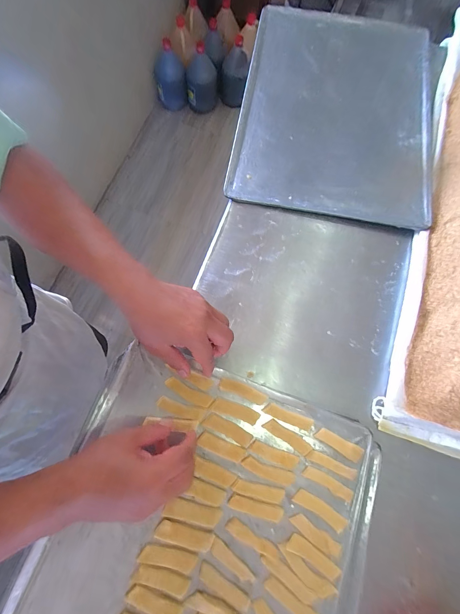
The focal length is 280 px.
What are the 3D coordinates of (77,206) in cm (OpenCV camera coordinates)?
(-17.1, -11.1, 30.6)

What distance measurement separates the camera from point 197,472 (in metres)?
0.32

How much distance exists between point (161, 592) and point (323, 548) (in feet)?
0.60

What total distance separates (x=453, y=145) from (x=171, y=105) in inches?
65.65

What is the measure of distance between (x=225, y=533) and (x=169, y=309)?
0.26m

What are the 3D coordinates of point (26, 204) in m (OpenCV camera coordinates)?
(-0.214, -0.106, 0.285)

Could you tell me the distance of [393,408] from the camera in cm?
36.7

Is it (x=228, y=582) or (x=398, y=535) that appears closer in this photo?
(x=228, y=582)

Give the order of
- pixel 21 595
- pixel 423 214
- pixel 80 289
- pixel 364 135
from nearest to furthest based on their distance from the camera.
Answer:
1. pixel 21 595
2. pixel 423 214
3. pixel 364 135
4. pixel 80 289

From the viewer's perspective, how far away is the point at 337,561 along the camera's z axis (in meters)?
0.30

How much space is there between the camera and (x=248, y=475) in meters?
0.32

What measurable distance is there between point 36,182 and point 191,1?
2248mm

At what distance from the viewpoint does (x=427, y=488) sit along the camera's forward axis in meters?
0.36

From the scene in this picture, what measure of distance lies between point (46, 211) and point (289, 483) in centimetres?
40.3

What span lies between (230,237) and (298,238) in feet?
0.36

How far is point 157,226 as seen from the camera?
1472 millimetres

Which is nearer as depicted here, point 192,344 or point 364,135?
point 192,344

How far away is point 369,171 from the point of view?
0.50 metres

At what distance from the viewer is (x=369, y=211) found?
1.533 feet

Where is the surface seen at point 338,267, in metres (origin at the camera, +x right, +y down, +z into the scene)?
(0.168, -0.060, 0.442)

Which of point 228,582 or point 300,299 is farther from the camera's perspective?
point 300,299

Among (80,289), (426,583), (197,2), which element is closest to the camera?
(426,583)

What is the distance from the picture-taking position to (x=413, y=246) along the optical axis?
459mm
